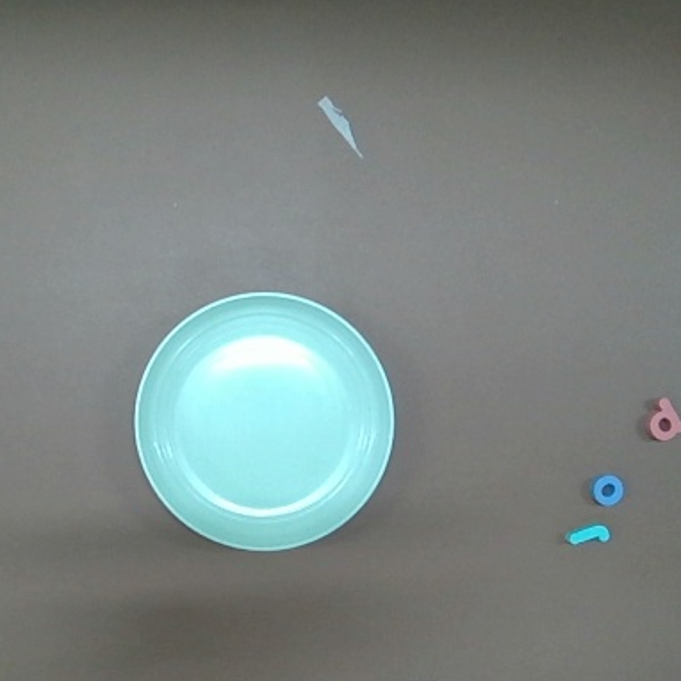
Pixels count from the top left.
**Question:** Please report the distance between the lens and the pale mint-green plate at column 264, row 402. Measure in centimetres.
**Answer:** The depth is 54.6 cm.

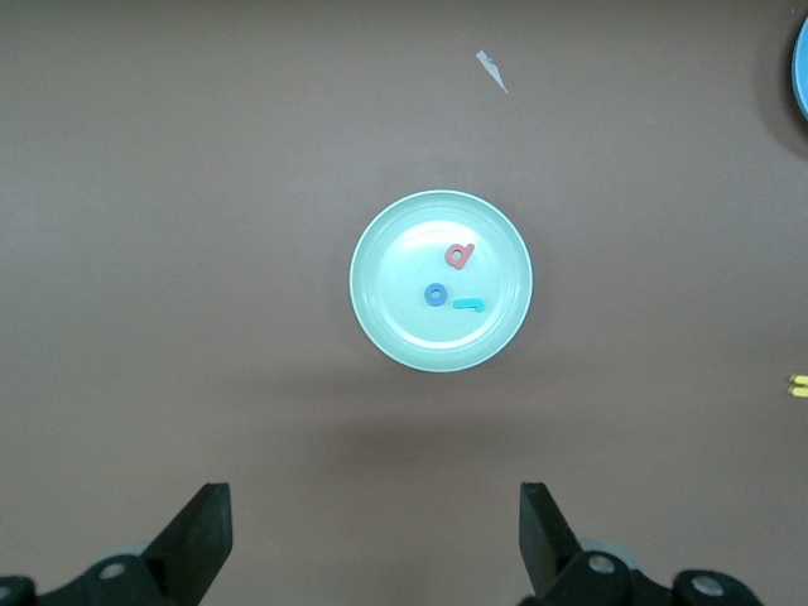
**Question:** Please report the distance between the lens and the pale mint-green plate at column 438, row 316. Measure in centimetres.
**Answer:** The depth is 55.4 cm.

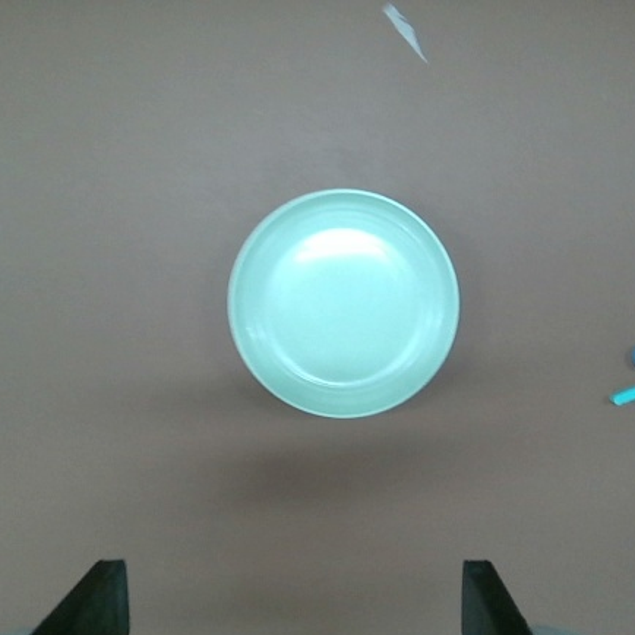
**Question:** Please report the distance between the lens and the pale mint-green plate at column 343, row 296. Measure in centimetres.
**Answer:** The depth is 50.9 cm.

